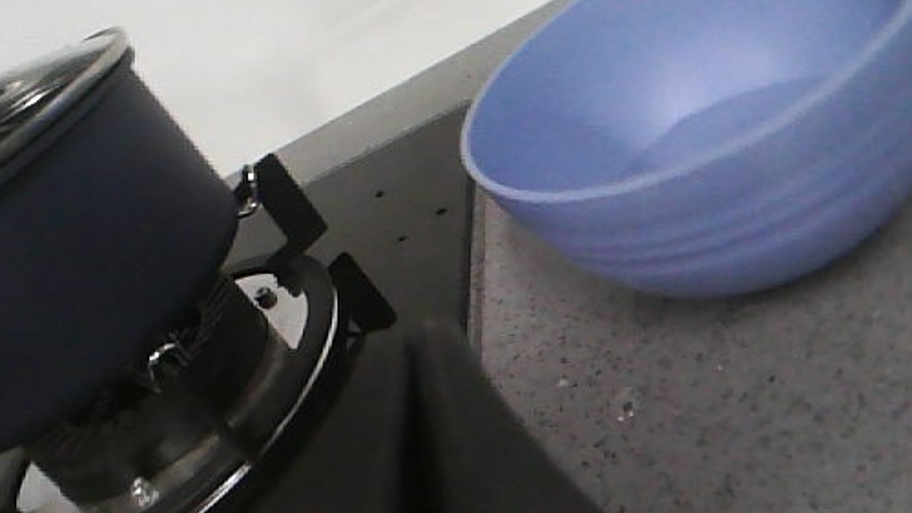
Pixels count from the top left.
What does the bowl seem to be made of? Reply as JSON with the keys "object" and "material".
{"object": "bowl", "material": "plastic"}
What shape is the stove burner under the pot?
Round, like a ring
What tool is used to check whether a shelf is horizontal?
A spirit level
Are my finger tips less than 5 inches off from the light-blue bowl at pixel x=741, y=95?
No
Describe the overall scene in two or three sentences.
A dark pot with a lid sits on a gas stove burner on the left, and a bowl rests on a speckled countertop on the right. The view is tilted, with a pale wall behind the stove and counter. Dark, blurry gripper fingers reach in from the bottom edge.
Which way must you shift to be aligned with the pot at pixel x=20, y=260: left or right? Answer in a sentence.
It's left for the pot at pixel x=20, y=260.
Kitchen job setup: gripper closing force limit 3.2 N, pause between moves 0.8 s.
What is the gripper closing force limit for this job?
The gripper closing force limit is 3.2 N.
